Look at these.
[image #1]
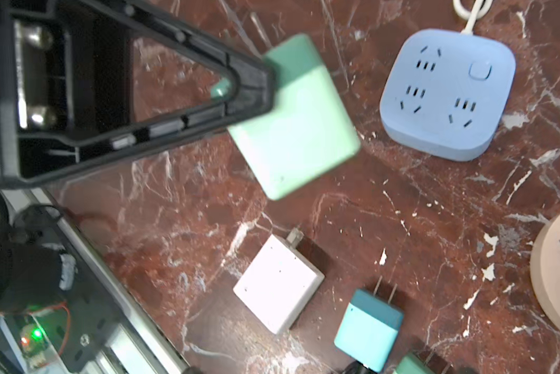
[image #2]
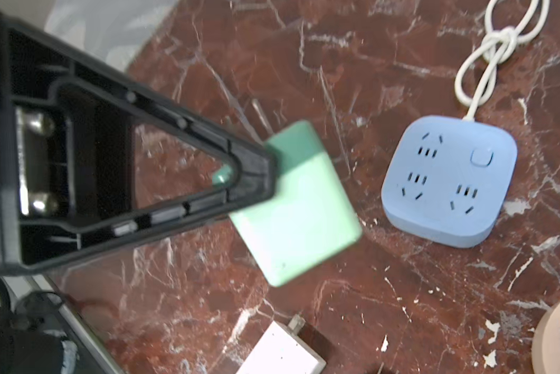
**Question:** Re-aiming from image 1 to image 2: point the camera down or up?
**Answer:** Up.

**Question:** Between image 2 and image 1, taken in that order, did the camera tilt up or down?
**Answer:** Down.

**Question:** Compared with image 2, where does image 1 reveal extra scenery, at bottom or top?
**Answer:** Bottom.

